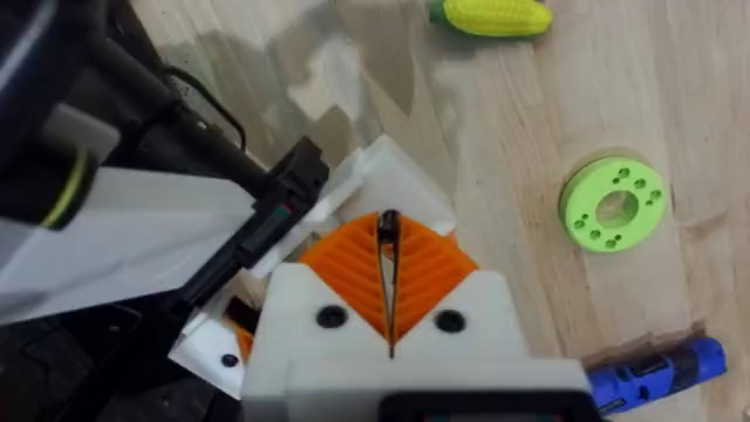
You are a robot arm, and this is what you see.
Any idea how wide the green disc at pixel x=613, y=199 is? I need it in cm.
Something like 8.6 centimeters.
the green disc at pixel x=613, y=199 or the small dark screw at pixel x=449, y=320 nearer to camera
The nearer one is the small dark screw.
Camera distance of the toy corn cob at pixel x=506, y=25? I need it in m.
Estimated at 0.317 meters.
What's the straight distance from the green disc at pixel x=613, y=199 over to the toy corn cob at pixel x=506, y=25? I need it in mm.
My estimate is 194 millimeters.
